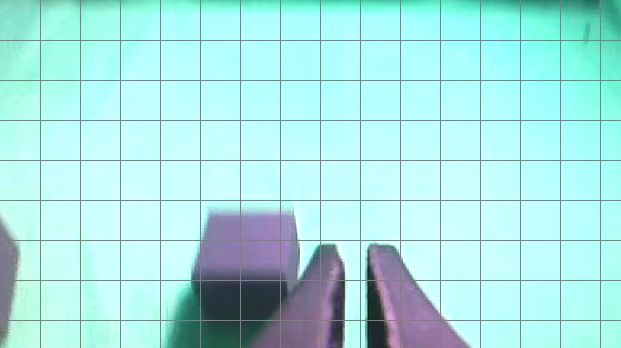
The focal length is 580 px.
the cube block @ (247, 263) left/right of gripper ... left
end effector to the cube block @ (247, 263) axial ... 171 mm
